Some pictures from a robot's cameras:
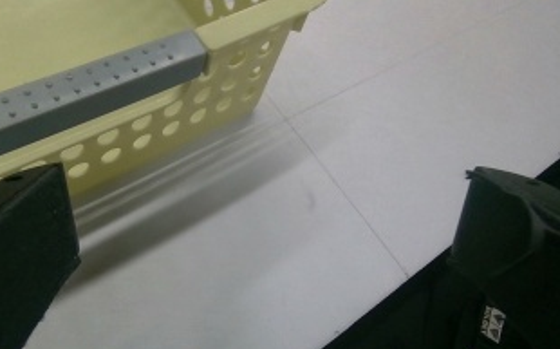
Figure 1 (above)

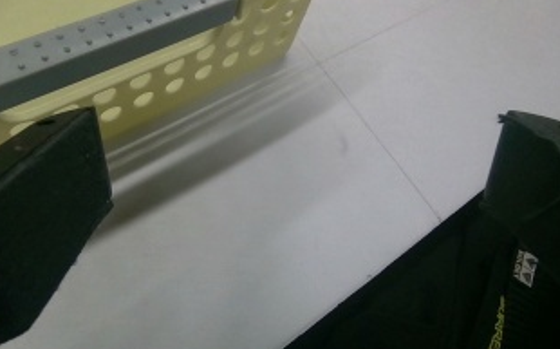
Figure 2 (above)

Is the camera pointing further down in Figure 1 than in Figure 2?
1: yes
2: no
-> 2
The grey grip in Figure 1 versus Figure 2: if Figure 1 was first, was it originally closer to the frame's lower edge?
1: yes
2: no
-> 1
